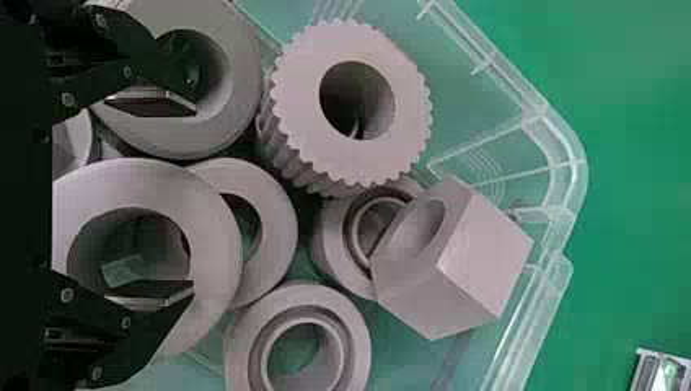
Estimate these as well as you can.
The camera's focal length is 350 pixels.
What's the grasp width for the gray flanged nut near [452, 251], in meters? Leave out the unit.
0.091
